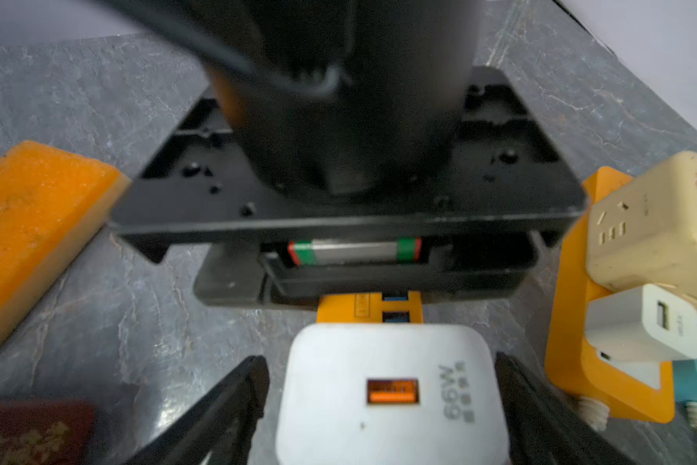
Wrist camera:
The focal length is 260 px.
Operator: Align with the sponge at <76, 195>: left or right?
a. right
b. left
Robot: b. left
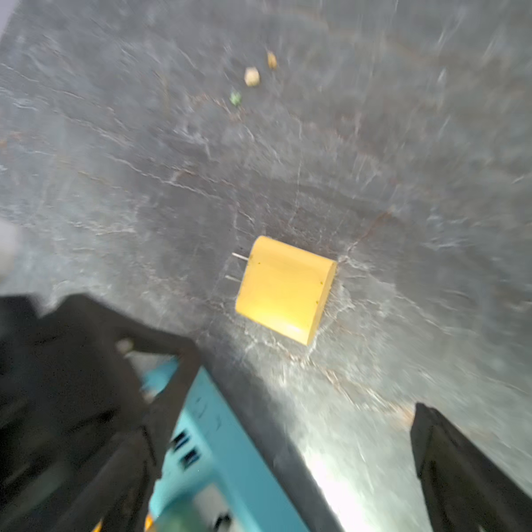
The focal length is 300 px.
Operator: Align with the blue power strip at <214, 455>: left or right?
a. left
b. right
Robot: a. left
